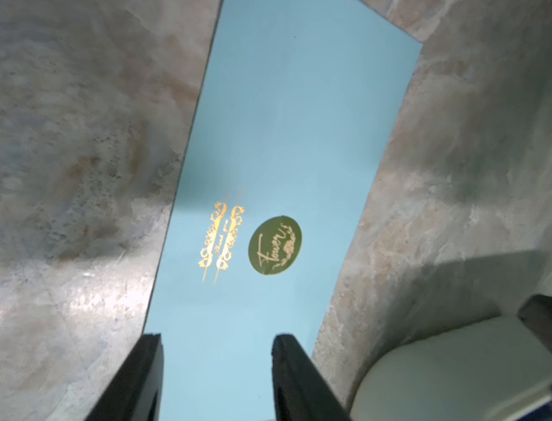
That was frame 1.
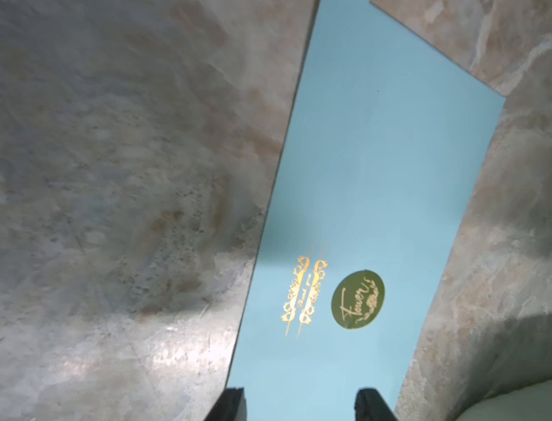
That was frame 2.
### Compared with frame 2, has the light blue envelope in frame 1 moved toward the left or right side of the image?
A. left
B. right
A. left

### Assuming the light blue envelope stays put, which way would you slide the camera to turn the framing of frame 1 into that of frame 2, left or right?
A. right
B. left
B. left

